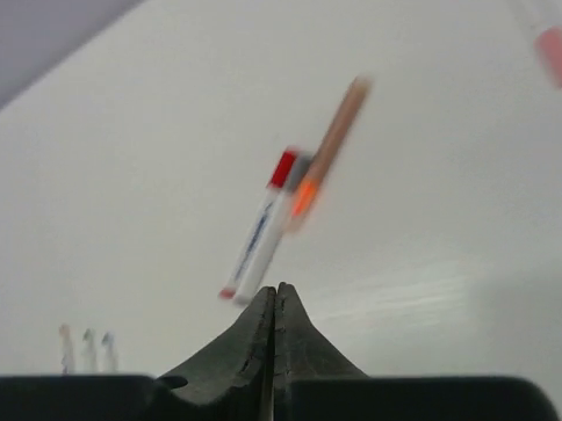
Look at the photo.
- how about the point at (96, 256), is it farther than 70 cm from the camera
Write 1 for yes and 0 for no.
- 0
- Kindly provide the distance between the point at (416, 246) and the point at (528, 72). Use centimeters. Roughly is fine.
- 12 cm
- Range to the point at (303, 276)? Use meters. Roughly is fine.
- 0.32 m
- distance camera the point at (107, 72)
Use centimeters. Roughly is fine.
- 48 cm
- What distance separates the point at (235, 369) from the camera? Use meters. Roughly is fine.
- 0.08 m
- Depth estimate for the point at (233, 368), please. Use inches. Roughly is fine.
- 3 in
